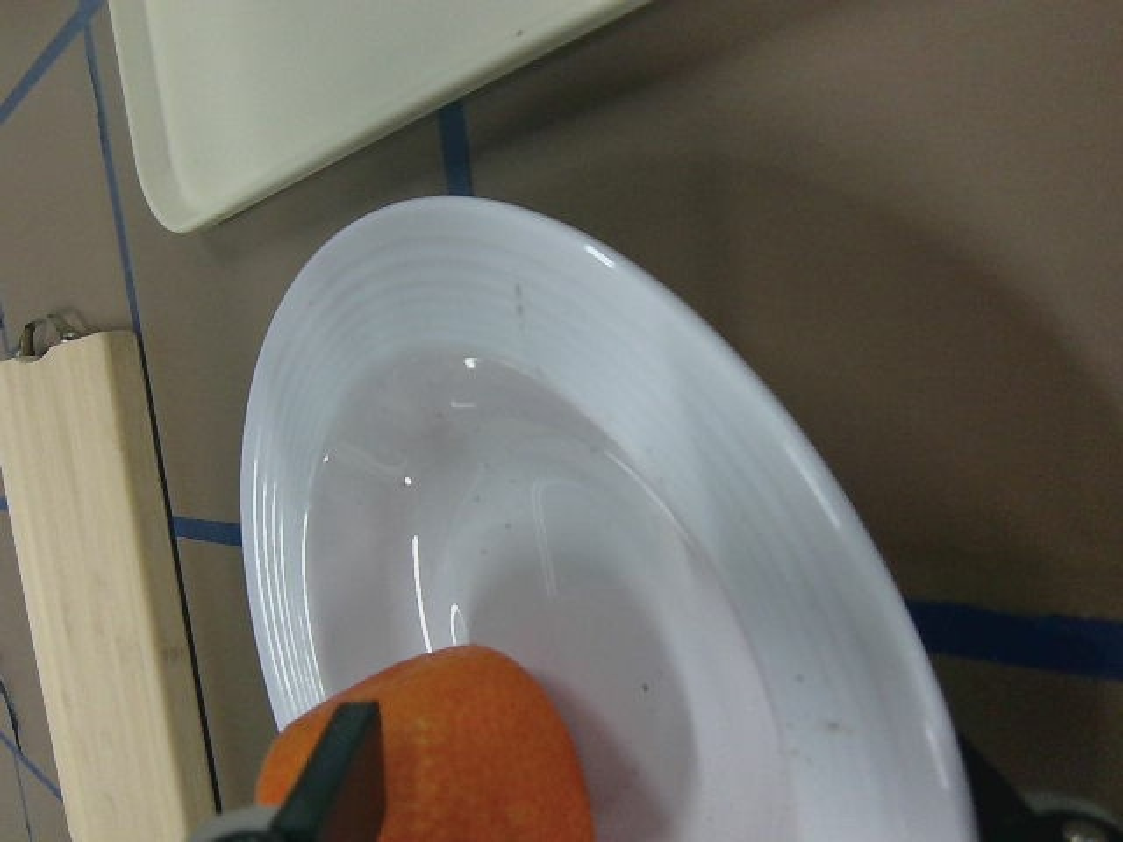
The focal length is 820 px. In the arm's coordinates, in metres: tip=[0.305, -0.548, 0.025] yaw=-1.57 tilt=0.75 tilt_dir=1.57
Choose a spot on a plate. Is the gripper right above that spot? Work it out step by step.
Plate: at (527, 351)
Going straight down, the gripper lands at: (690, 678)
Error right in the picture ≈ -0.017 m
Error up in the picture ≈ 0.071 m
Picture right, in the arm's axes = (cos(yaw), sin(yaw)) = (cos(-1.57), sin(-1.57)) = (0.001, -1.000)
Picture up, in the arm's axes = (-sin(yaw), cos(yaw)) = (1.000, 0.001)
Move = error right × picture right + error up × picture up = -0.017 × (0.001, -1.000) + 0.071 × (1.000, 0.001) = (0.071, 0.017) m
New position = tip + move = (0.305, -0.548) + (0.071, 0.017) = (0.376, -0.531) m
Length of the move = √(0.071² + 0.017²) = 0.073 m
Lined up (within 0.02 m)? 0.073 ≥ 0.02, so no
